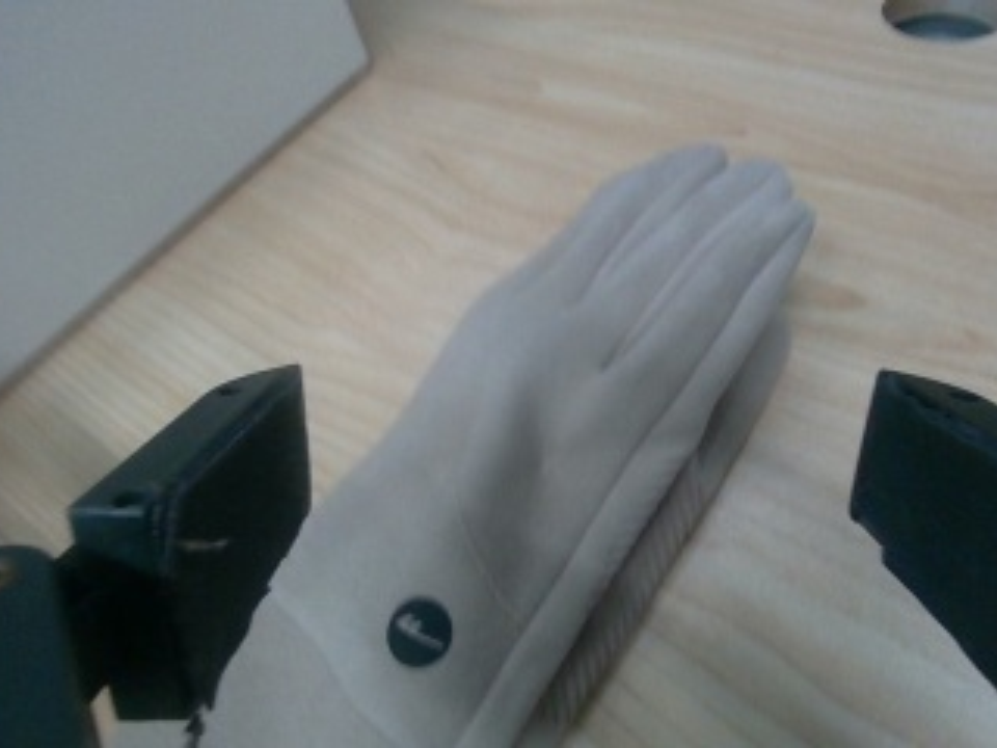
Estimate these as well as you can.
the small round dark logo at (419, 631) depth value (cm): 16.0
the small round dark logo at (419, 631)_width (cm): 1.5
